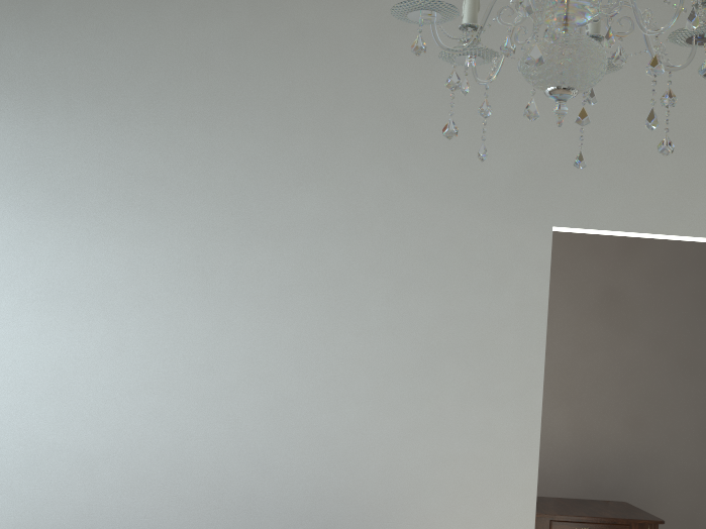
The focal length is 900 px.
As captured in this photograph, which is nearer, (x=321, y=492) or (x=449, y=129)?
(x=449, y=129)

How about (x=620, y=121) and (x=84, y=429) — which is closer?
(x=84, y=429)

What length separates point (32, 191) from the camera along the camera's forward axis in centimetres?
346

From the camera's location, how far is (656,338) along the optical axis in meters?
5.30

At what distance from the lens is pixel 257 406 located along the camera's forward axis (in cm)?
347

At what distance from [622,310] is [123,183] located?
312 centimetres

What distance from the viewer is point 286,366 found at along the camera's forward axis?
11.5 feet

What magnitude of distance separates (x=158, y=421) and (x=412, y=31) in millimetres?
1844

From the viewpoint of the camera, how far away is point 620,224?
12.0ft

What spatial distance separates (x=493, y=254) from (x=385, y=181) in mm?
521

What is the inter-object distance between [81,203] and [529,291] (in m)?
1.80

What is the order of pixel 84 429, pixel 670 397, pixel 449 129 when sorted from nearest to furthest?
pixel 449 129
pixel 84 429
pixel 670 397

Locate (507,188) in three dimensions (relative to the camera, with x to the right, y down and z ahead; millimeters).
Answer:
(616, -303, 3627)

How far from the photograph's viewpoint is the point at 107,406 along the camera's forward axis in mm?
3425

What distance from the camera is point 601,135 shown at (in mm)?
3678

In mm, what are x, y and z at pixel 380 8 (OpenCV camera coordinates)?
(107, -1019, 3637)

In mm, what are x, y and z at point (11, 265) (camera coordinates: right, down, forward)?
(-1326, 1, 3435)

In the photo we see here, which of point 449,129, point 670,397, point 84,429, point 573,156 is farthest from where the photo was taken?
point 670,397

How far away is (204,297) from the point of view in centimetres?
349

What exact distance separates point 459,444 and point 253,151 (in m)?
1.42

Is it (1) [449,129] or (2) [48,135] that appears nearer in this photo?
(1) [449,129]

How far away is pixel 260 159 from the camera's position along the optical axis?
3.55 m

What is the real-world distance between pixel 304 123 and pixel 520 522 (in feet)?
5.90
